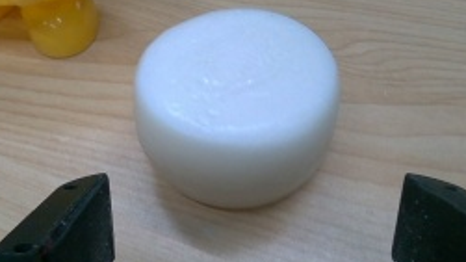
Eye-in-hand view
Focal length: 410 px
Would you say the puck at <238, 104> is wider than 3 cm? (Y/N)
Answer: Y.
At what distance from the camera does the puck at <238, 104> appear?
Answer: 11.2 cm.
